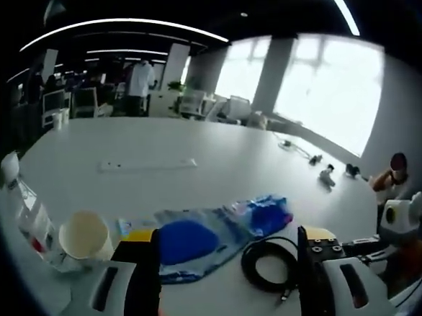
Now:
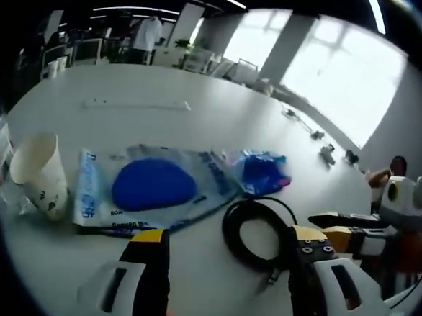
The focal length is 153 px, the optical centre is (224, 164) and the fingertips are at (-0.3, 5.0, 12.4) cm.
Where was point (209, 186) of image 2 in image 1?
[227, 236]
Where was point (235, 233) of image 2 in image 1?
[252, 268]
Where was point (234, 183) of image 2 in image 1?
[245, 230]
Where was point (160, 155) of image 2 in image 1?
[183, 216]
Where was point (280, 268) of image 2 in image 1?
[290, 288]
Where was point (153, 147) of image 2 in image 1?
[176, 211]
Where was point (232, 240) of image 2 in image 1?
[249, 273]
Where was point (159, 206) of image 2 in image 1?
[191, 258]
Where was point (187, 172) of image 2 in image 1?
[207, 227]
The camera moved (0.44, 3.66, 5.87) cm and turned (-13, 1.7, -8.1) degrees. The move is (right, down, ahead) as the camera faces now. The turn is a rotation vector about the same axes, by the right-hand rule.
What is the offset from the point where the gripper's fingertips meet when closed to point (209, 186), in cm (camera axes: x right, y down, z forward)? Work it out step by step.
Match in image 1: (227, 236)
Lens distortion: too large to triangulate
Depth: about 21.3 cm
Right of the camera = (x - centre x) * depth / focal length = (209 - 224) * 21.3 / 153 = -2.1 cm
Down from the camera = (y - centre y) * depth / focal length = (186 - 164) * 21.3 / 153 = 3.1 cm
Offset = (right, down, depth) - fingertips = (-2.1, 3.1, 21.3) - (-0.3, 5.0, 12.4) = (-1.8, -1.9, 8.9) cm
Between the fingers? no
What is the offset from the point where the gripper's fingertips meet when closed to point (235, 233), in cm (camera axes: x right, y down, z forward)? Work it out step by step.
Match in image 1: (252, 268)
Lens distortion: too large to triangulate
Depth: about 17.2 cm
Right of the camera: about 1.3 cm
Down from the camera: about 8.3 cm
Offset = (right, down, depth) - fingertips = (1.3, 8.3, 17.2) - (-0.3, 5.0, 12.4) = (1.6, 3.3, 4.8) cm
Between the fingers? no
